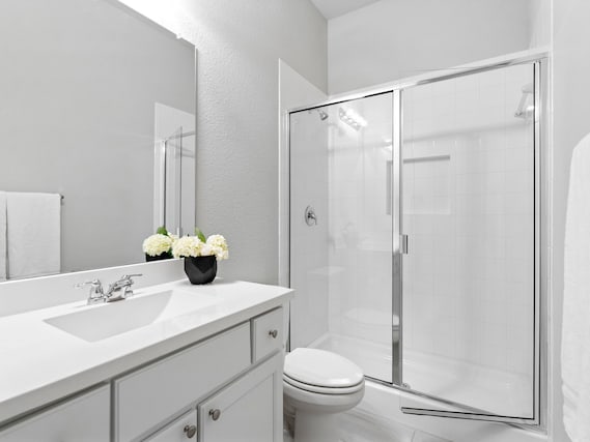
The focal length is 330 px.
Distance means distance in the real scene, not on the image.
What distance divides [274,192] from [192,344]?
4.14ft

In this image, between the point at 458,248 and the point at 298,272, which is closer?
the point at 458,248

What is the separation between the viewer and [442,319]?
1872 mm

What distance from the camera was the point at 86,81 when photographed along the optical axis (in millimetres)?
1102

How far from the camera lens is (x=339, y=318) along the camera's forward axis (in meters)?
2.46

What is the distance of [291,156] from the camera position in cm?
212

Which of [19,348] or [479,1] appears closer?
[19,348]

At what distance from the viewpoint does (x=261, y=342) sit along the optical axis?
3.61ft

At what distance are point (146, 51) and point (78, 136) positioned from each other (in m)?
0.47

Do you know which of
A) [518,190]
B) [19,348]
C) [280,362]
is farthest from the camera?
[518,190]

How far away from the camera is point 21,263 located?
950 millimetres

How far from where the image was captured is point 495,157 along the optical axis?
1663 mm

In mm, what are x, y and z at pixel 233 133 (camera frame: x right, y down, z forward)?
(-318, -458, 1701)

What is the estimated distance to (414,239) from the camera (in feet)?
5.82

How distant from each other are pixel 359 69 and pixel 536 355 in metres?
2.15

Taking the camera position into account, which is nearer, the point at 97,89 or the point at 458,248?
the point at 97,89

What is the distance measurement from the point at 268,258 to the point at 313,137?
35.0 inches

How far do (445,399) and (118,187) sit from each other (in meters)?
1.78

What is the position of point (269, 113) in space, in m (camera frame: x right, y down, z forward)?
(-0.16, -0.65, 1.96)

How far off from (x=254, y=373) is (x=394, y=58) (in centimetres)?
231

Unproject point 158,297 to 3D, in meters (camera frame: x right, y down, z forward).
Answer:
(-0.49, 0.27, 1.17)

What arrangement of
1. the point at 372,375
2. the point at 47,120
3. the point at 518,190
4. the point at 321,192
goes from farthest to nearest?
1. the point at 321,192
2. the point at 372,375
3. the point at 518,190
4. the point at 47,120

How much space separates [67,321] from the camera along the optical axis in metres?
0.92
